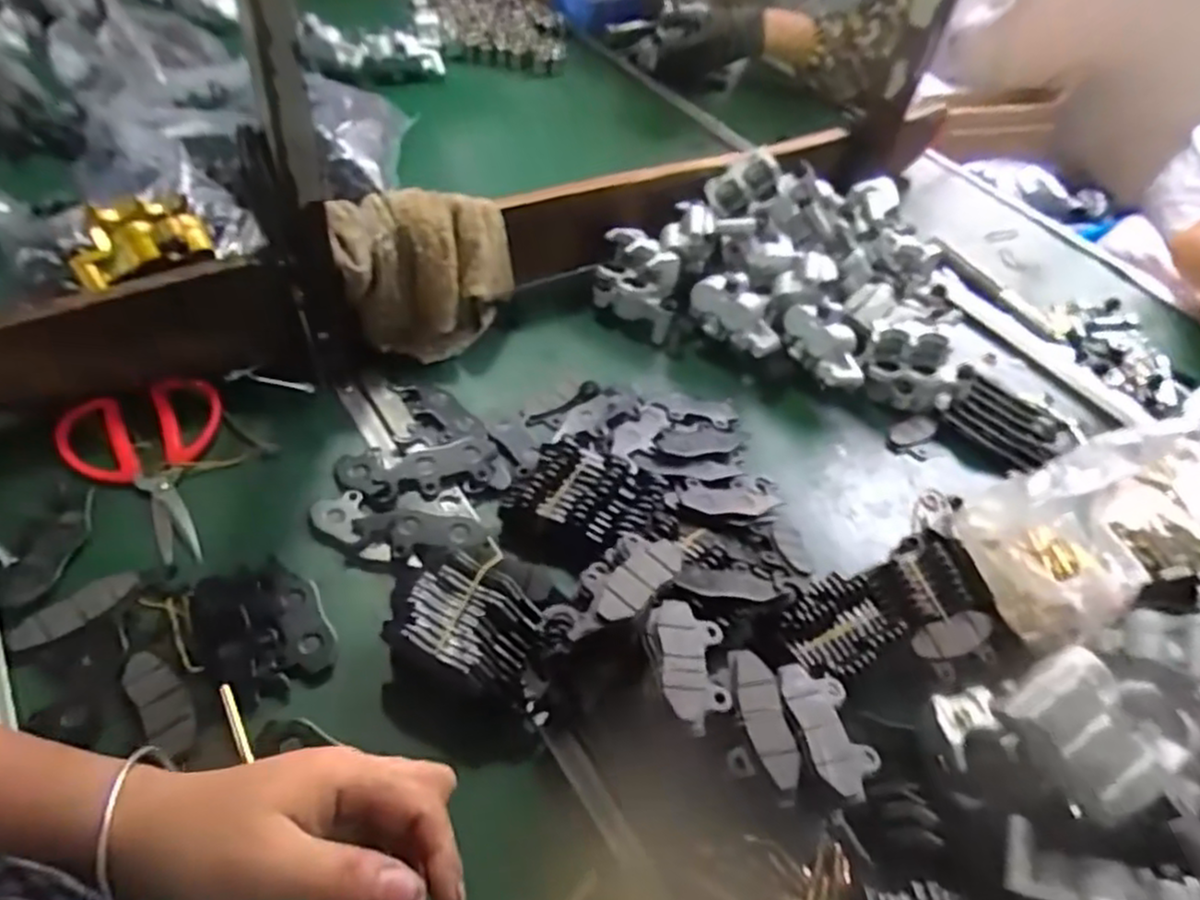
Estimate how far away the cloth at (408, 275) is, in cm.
63.2
